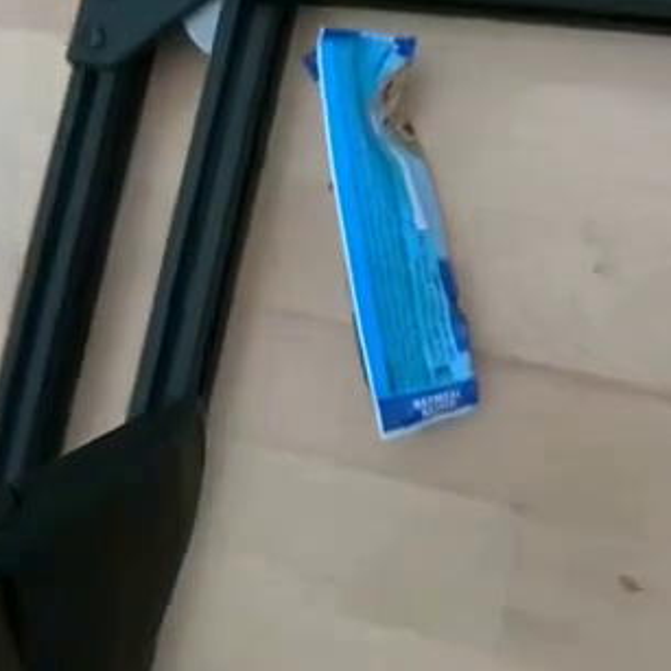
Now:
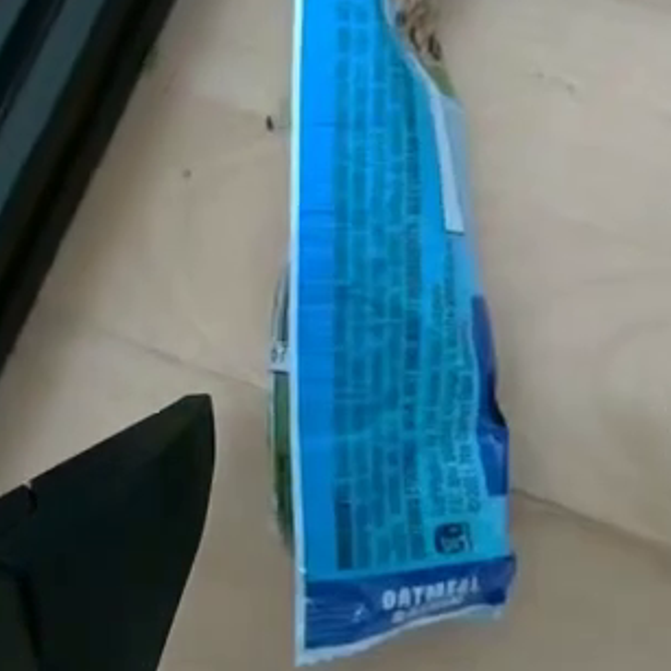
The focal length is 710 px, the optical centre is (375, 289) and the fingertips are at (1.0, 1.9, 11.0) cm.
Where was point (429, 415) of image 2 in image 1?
[424, 317]
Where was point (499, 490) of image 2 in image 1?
[464, 349]
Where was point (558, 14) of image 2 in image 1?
[481, 99]
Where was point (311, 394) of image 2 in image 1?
[366, 315]
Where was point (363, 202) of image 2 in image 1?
[374, 224]
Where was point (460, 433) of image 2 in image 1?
[442, 325]
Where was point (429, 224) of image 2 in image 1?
[407, 228]
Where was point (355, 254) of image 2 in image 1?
[374, 248]
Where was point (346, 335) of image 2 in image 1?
[377, 286]
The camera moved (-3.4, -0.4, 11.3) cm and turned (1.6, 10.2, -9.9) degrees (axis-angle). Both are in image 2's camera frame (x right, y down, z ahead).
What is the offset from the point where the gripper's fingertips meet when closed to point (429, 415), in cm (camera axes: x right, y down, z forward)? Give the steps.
In image 1: (424, 317)
Lens distortion: small
With the camera's turn undone = (424, 317) rotated by (-1.6, -10.2, 9.9) degrees = (290, 334)
Shift in x = 290 - 429 = -139 px
Pixels from centre = 290 - 375 = -85 px
Depth = (focal length * move right - pixels from centre * move ahead) / shift = (710 * (-3.4) - (-85) * 11.3) / (-139) = (-2414 - (-960.5)) / (-139) = -1453.5 / (-139) = 10.5 cm
Right of the camera = (x - centre x) * depth / focal length = (429 - 375) * 10.5 / 710 = 0.8 cm
Down from the camera = (y - centre y) * depth / focal length = (415 - 289) * 10.5 / 710 = 1.9 cm
Offset = (right, down, depth) - fingertips = (0.8, 1.9, 10.5) - (1.0, 1.9, 11.0) = (-0.2, 0.0, -0.5) cm
Would the fingertips close on that exact spot? yes
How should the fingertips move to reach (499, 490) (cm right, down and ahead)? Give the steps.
In image 1: (464, 349)
Lens distortion: small
With the camera's turn undone = (464, 349) rotated by (-1.6, -10.2, 9.9) degrees = (324, 372)
Shift in x = 324 - 499 = -175 px
Pixels from centre = 324 - 375 = -51 px
Depth = (focal length * move right - pixels from centre * move ahead) / shift = (710 * (-3.4) - (-51) * 11.3) / (-175) = (-2414 - (-576.3)) / (-175) = -1837.7 / (-175) = 10.5 cm
Right of the camera = (x - centre x) * depth / focal length = (499 - 375) * 10.5 / 710 = 1.8 cm
Down from the camera = (y - centre y) * depth / focal length = (490 - 289) * 10.5 / 710 = 3.0 cm
Offset = (right, down, depth) - fingertips = (1.8, 3.0, 10.5) - (1.0, 1.9, 11.0) = (0.8, 1.1, -0.5) cm
Would the fingertips close on that exact spot? yes
